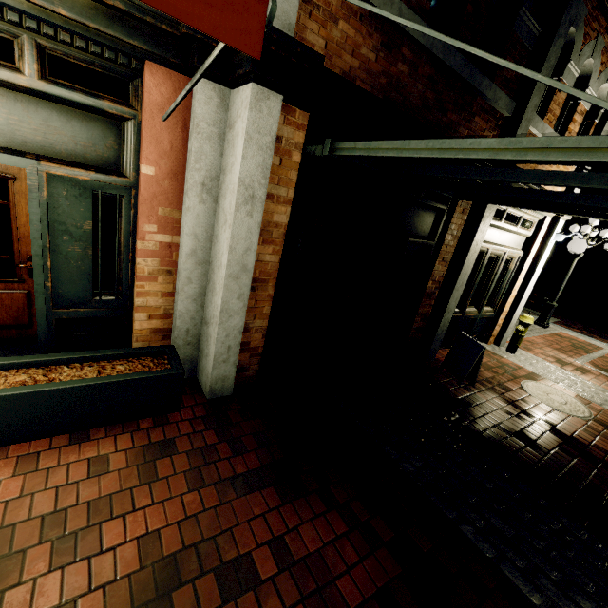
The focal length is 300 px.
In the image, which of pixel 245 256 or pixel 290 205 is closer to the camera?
pixel 245 256

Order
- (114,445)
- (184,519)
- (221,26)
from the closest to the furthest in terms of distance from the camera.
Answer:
1. (221,26)
2. (184,519)
3. (114,445)

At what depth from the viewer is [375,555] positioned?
7.39 feet

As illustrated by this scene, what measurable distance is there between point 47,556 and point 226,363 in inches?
74.5

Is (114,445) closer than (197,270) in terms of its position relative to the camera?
Yes

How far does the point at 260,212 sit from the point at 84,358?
213 cm

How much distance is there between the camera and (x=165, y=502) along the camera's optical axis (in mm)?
2275

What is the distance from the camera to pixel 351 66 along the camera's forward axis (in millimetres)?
2982

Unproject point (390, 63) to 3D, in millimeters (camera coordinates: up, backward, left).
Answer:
(2531, -3195, -914)

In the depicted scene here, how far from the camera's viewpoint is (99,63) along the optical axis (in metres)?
2.46

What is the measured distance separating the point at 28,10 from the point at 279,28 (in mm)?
1733

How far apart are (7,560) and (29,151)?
2893mm

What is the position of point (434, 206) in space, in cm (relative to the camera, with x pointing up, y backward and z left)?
(150, -467, -201)

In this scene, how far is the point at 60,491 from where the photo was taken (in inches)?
86.1

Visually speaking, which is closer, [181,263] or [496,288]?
[181,263]

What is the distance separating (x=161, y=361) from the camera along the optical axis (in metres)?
3.08

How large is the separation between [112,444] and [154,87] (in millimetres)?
3083

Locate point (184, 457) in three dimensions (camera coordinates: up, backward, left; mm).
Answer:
(-1343, -2660, 1043)

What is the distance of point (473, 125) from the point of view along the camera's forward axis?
13.9 ft

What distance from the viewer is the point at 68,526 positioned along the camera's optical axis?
2.00 meters

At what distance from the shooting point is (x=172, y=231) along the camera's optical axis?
3.12 metres

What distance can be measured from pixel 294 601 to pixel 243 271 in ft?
8.29

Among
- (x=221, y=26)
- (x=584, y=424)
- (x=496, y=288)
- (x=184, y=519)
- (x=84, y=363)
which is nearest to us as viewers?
(x=221, y=26)
